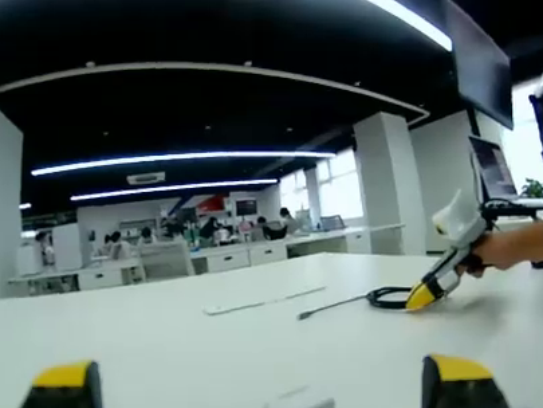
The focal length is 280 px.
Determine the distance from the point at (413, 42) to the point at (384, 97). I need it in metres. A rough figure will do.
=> 1.2
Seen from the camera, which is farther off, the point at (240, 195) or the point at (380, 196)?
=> point at (240, 195)
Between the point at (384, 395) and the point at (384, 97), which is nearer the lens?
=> point at (384, 395)
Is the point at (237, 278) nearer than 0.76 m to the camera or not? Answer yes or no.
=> no
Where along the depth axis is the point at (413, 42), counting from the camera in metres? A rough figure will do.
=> 2.7
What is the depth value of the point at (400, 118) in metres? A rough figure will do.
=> 4.6
